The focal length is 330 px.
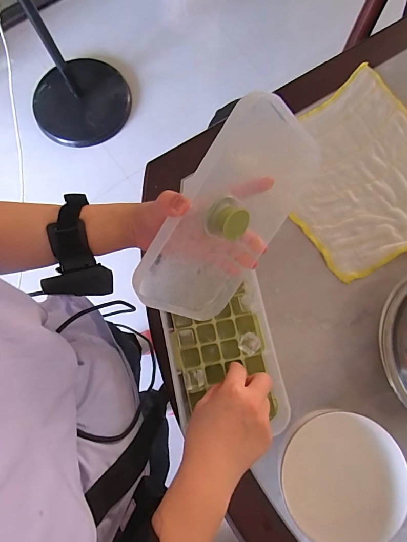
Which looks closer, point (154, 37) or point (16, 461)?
point (16, 461)

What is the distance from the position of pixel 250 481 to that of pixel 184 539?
16.3 cm

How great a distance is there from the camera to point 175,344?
392 millimetres

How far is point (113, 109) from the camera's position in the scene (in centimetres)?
136.5

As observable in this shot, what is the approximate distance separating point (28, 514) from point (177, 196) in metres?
0.23

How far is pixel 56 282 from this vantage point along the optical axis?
350 millimetres

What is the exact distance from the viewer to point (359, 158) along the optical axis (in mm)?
463

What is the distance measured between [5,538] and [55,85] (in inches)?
62.74

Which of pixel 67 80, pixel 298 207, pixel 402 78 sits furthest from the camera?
pixel 67 80

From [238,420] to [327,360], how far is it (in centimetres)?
17.7

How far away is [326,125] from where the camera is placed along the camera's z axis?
1.570 ft

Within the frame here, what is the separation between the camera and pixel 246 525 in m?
0.37

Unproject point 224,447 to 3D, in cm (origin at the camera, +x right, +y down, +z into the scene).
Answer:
(1.8, 15.3, 28.1)

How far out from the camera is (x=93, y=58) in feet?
4.57

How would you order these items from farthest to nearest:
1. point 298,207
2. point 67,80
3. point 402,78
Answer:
1. point 67,80
2. point 402,78
3. point 298,207

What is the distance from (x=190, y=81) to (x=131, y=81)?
27.4cm

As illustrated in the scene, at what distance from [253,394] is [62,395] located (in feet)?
0.56

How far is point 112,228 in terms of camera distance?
1.109ft

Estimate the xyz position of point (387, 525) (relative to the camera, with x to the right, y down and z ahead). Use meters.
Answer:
(0.179, 0.248, 0.317)

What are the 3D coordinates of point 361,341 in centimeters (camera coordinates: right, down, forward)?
(20.1, 9.0, 41.4)

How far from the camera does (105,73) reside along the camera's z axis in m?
1.38

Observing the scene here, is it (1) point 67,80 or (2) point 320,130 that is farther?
(1) point 67,80
